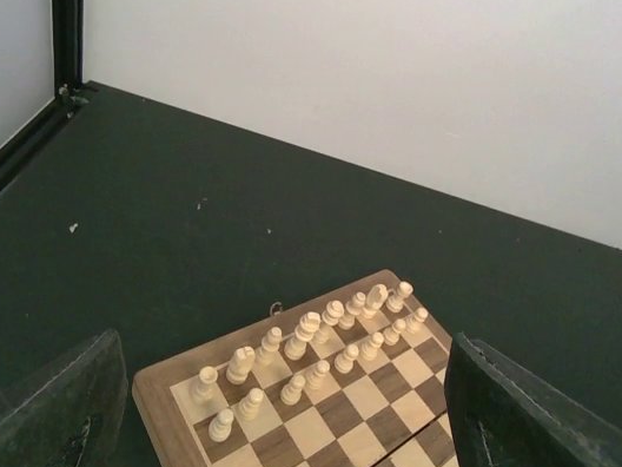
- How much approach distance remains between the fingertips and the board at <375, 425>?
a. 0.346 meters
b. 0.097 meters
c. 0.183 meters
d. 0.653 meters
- c.
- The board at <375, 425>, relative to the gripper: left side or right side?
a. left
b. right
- b.
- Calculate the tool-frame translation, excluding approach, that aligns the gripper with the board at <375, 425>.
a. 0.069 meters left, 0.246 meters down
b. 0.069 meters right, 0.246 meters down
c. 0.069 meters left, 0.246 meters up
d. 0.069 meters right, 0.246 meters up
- b.
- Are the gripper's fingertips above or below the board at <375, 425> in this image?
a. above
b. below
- a.
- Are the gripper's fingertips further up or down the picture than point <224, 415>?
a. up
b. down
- a.
